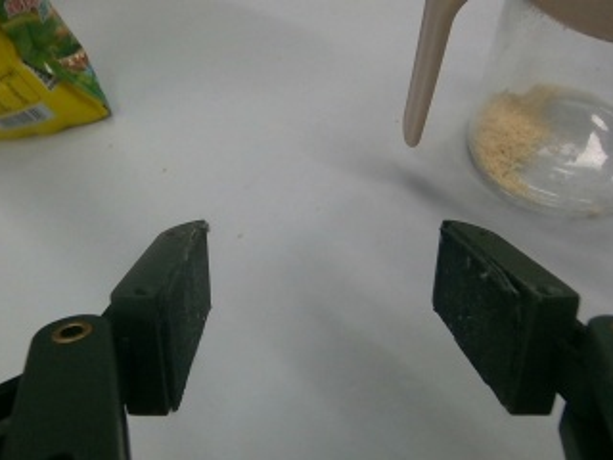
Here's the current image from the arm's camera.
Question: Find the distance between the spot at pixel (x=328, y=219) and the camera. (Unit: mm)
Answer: 185 millimetres

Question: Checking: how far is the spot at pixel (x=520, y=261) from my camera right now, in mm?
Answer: 81 millimetres

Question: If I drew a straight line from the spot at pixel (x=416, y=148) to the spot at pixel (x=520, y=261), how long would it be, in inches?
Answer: 5.1 inches

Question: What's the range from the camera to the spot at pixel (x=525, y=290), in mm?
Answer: 72 millimetres

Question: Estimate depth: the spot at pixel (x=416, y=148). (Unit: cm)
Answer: 20.2 centimetres

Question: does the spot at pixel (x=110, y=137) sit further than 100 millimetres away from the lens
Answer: Yes

